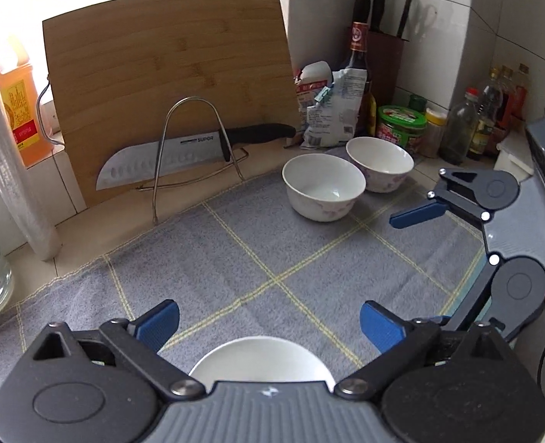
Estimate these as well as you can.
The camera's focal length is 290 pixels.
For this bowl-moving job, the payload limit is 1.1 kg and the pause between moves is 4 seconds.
how much deeper in the frame is point [321, 45] than the cutting board @ [169, 88] about 7.5 in
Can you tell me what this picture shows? It shows a kitchen counter with white bowls on a grey cloth with yellowish lines, a large knife in front of a wooden board, some bottles and jars, and black robot grippers.
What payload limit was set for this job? The payload limit is 1.1 kg.
How much larger is the depth of the grey checked cloth @ [273, 254] than that of the white bowl @ [262, 360]? about 5.0 in
Please compute the straight-line distance between the white bowl @ [262, 360] and the grey checked cloth @ [273, 254]. about 5.7 in
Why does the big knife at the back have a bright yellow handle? The big knife's handle is actually black, not yellow.
Please compute the straight-line distance between the cutting board @ [169, 88] and the knife @ [180, 154]. about 3.5 in
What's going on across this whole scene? A robot's black gripper reaches in from the bottom of the view, with a white bowl between its fingers, and another black robotic gripper comes in from the right. White bowls sit on a grey cloth with a yellowish line pattern. Behind them are a wooden board, a large knife by a metal rack, and a cluster of bottles and jars.
